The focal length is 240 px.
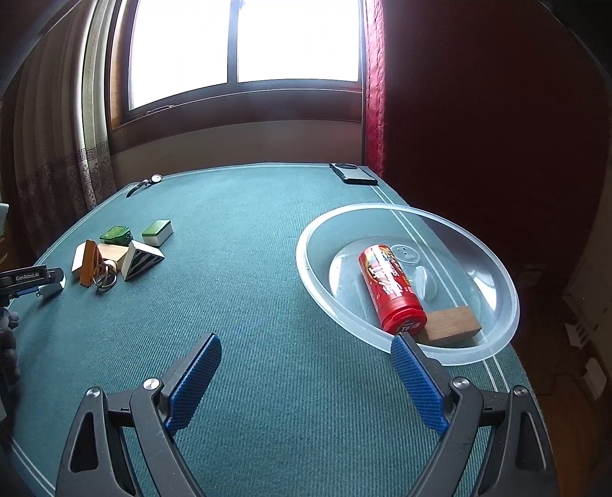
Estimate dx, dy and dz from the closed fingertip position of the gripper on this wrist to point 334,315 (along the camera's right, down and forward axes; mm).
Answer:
(16, -7, 19)

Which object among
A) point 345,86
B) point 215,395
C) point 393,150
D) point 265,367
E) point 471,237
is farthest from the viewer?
point 345,86

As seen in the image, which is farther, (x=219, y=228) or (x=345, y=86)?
(x=345, y=86)

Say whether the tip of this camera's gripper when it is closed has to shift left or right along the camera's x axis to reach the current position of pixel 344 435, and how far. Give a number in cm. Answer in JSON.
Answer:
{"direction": "right", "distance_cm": 2.1}

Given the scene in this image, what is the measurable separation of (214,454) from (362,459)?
0.087m

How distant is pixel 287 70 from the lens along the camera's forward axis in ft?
2.152

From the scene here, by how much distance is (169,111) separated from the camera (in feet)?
1.997

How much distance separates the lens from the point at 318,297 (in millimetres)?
161

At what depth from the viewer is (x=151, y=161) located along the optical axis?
2.306ft

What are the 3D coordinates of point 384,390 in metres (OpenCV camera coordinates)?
(0.052, 0.082, 0.139)

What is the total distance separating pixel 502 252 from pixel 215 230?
3.019 feet

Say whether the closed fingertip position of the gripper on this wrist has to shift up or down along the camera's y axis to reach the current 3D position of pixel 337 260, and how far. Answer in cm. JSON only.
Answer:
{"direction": "up", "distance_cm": 4.6}

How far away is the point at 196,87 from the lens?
64.1 centimetres

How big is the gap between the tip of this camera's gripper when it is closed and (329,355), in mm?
44

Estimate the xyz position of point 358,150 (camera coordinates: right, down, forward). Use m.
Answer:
(0.175, -0.406, 0.721)

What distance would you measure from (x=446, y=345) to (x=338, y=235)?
16.6cm

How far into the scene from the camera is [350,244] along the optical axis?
0.276 meters

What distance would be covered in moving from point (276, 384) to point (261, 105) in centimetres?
80.3

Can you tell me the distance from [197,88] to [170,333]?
931 millimetres

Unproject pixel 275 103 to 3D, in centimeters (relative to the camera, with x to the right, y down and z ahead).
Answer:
(-10.5, -54.9, 63.2)

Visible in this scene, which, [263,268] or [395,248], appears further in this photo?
[395,248]

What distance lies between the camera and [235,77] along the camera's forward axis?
639 mm

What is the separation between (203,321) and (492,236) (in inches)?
33.93

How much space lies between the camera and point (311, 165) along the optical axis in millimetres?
585

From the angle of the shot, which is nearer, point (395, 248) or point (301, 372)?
point (301, 372)

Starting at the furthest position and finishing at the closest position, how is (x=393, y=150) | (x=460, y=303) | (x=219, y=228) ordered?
(x=393, y=150) > (x=219, y=228) > (x=460, y=303)

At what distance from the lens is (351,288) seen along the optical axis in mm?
218
